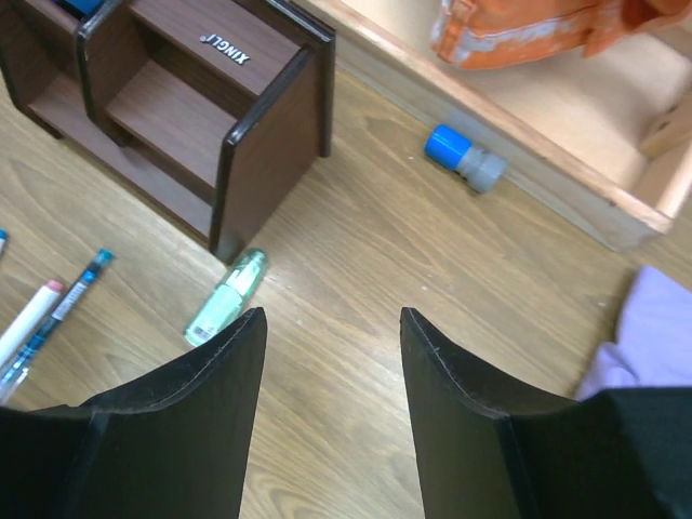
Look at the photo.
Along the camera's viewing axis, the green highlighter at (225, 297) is thirty-one centimetres out.
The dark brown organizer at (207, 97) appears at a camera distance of twenty-seven centimetres.
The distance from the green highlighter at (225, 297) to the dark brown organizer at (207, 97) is fourteen centimetres.
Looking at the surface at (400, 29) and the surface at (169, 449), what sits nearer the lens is the surface at (169, 449).
